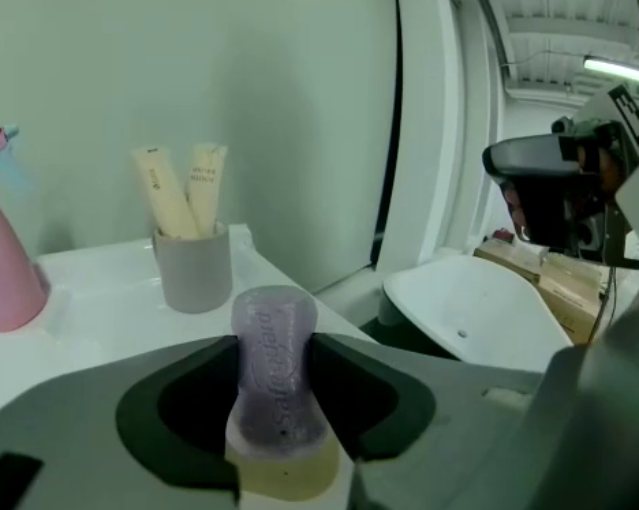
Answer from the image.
Depth to the point at (346, 63), please. Use cm.
About 50.3 centimetres.
Camera-to-point at (456, 236) range, in cm?
About 116.4 centimetres.
Report the depth difference of the point at (111, 184) with respect to the point at (119, 347). Use cm.
About 10.5 centimetres.
